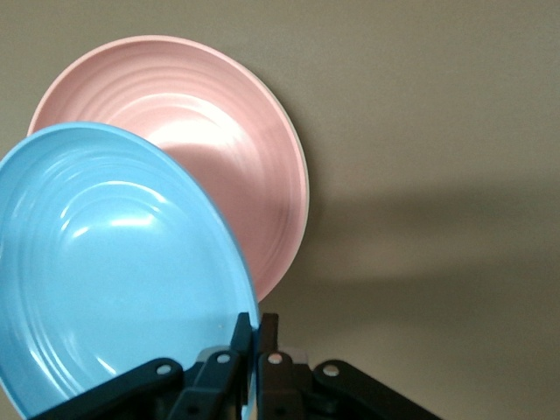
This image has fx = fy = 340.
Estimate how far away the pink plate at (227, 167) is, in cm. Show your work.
True size ~ 18.1 cm
Opposite edges: (78, 59), (305, 222)
Apparent size = sqrt((305 - 78)**2 + (222 - 59)**2) = 279 px
Distance = focal length * true size / apparent size = 340 * 18.1 / 279 = 22.1 cm
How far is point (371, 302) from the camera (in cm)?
25.1
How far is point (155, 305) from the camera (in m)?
0.167
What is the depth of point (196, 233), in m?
0.158
